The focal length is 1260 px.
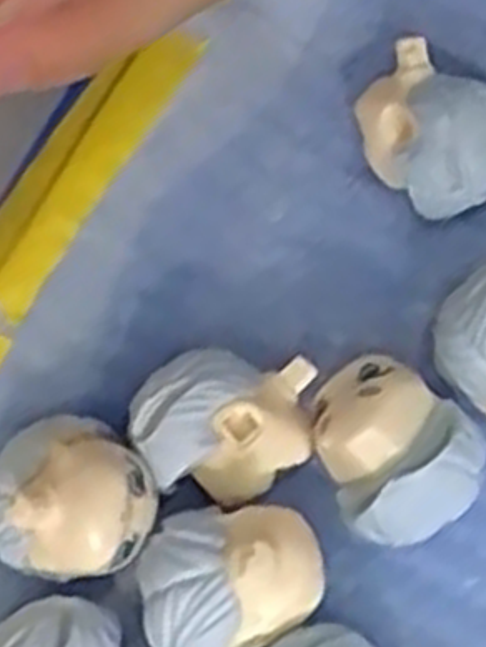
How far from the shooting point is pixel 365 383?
0.192 meters

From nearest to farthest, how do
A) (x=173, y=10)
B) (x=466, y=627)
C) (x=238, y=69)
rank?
(x=173, y=10)
(x=466, y=627)
(x=238, y=69)

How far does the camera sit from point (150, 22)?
0.566ft

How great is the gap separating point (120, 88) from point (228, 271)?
1.42 inches

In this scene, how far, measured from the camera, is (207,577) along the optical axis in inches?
7.18

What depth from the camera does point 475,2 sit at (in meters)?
0.211

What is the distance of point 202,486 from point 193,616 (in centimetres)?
2.3

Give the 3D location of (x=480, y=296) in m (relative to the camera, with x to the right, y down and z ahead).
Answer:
(0.037, -0.004, 0.193)

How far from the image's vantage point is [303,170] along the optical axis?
0.730 feet

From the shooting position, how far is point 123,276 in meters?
0.208

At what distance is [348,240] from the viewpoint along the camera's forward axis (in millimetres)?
221

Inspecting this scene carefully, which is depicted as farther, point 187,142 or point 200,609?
point 187,142

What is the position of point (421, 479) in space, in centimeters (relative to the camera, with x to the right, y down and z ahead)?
(2.6, 2.3, 18.4)

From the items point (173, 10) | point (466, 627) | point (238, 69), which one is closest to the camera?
point (173, 10)

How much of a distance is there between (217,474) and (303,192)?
5.5 centimetres

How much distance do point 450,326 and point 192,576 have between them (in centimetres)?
5.5

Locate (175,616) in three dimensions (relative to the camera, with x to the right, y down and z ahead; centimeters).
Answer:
(-0.9, 4.2, 18.3)

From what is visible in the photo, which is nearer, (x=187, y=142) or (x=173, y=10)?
(x=173, y=10)

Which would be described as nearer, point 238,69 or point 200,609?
point 200,609

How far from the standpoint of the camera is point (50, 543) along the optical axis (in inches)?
7.22

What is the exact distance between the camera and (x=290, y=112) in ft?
0.723

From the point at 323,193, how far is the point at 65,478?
0.235 feet

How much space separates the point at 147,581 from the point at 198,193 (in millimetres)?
65
